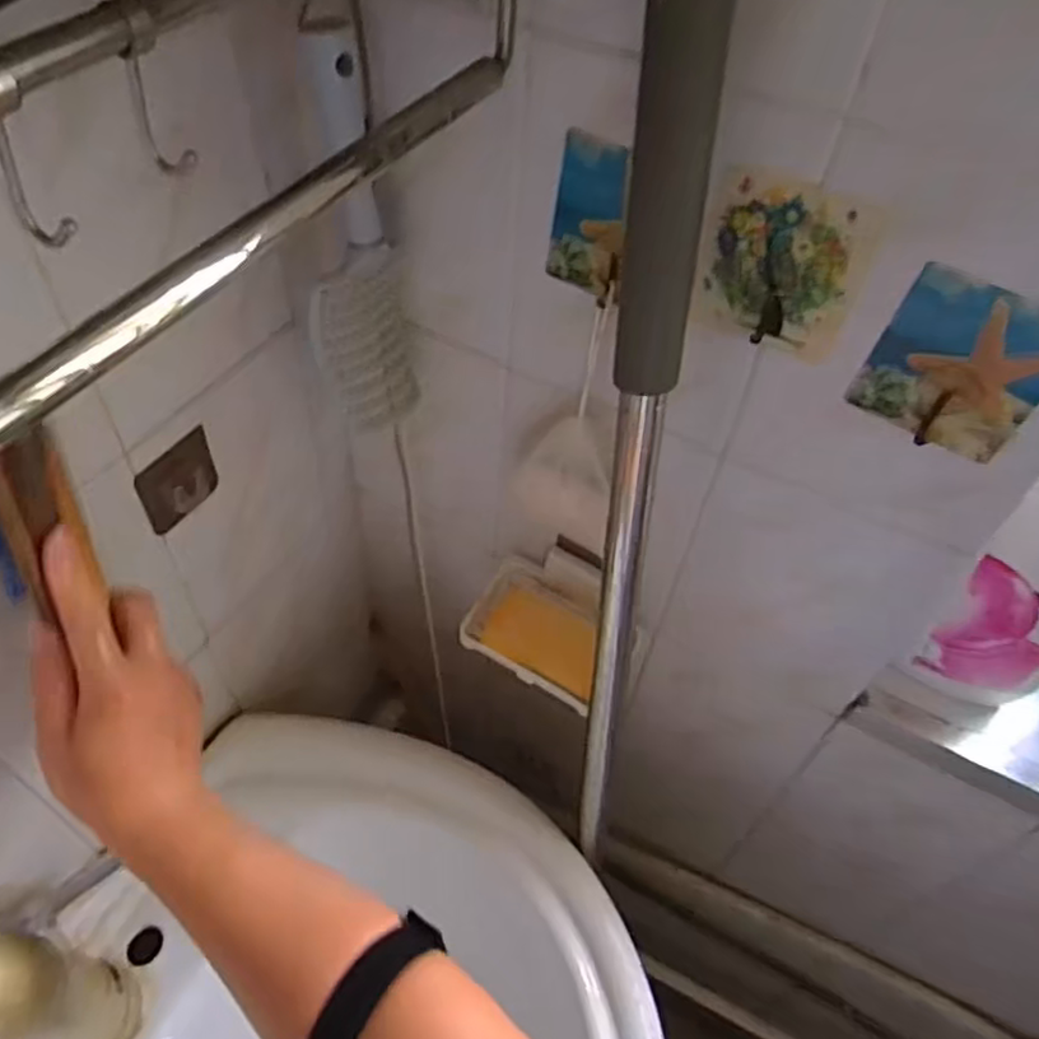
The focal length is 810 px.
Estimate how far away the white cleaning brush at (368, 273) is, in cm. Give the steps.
Edges: (304, 25), (378, 428)
Actual span across the view ≈ 24.5 cm
Apparent span = sqrt((378 - 304)^2 + (428 - 25)^2) = 410 px
Distance = focal length * actual span / apparent span = 810 * 24.5 / 410 = 48.4 cm
